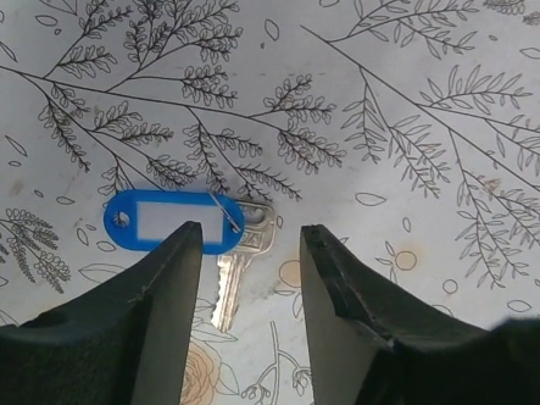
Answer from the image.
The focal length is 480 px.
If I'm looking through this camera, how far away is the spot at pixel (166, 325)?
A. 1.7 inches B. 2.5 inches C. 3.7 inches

C

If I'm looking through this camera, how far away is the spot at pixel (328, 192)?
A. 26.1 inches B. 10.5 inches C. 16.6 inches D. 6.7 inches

D

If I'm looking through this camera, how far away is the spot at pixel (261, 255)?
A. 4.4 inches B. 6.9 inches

B

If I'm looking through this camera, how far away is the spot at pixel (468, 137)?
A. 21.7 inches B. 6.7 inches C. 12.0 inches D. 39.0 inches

B

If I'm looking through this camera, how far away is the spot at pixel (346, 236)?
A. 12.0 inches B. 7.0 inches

B

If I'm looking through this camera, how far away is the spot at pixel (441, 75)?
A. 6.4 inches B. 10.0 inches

A

